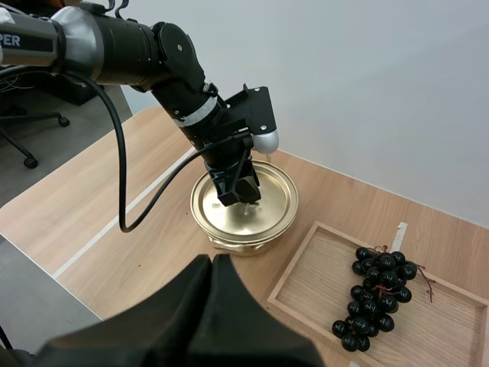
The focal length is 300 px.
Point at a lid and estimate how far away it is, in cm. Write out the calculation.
Location: (267, 199)
Edges: (196, 221), (297, 193)
Span in the image = √((297 - 196)² + (221 - 193)²) = 105 px
Actual span ≈ 16.3 cm
Distance = focal length · actual span / span in the image = 300 · 16.3 / 105 = 46.6 cm
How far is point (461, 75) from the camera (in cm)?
37.2
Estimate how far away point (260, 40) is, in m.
0.495
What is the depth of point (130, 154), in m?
0.663
